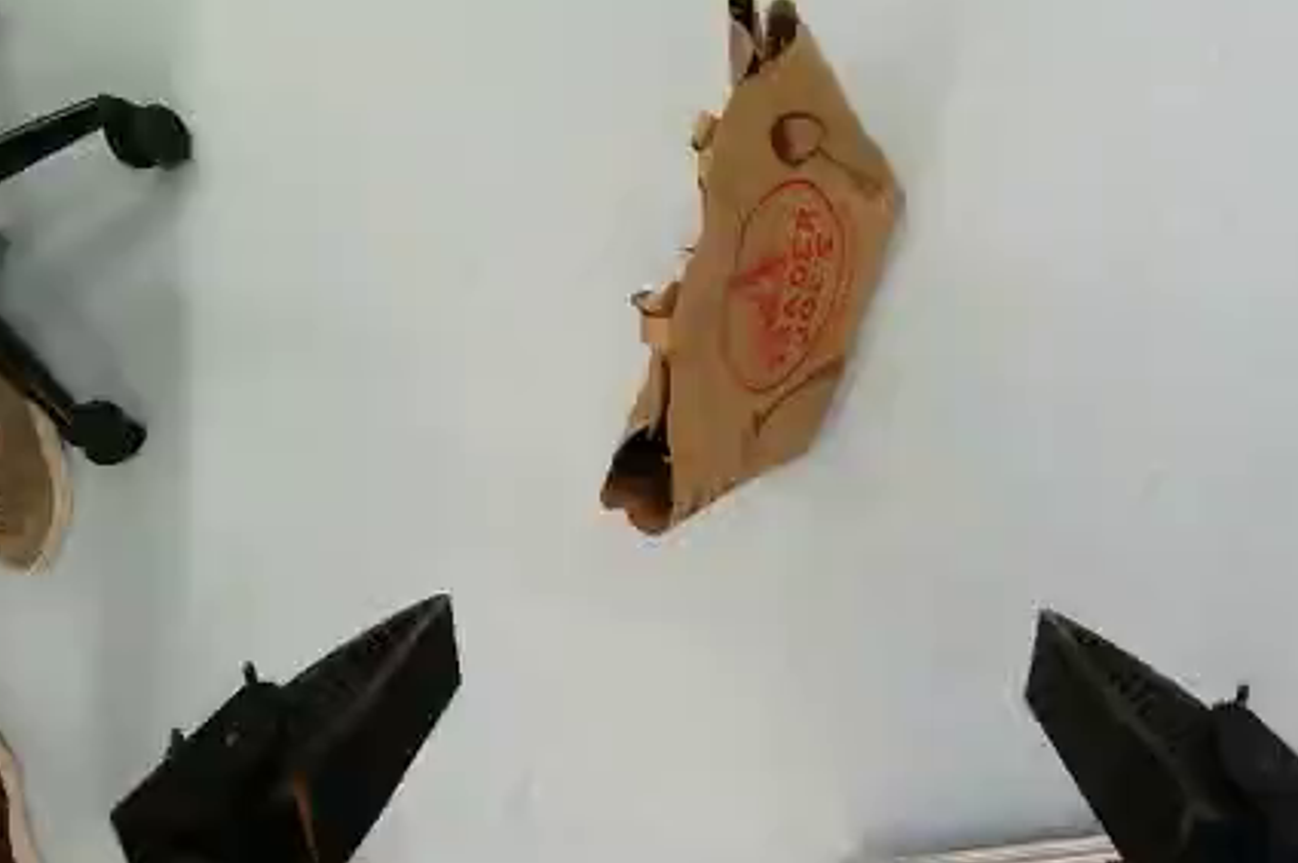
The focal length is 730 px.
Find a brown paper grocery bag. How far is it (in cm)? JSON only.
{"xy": [748, 335], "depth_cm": 60.3}
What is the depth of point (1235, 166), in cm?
73.5
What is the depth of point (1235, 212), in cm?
73.9
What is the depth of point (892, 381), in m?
0.811
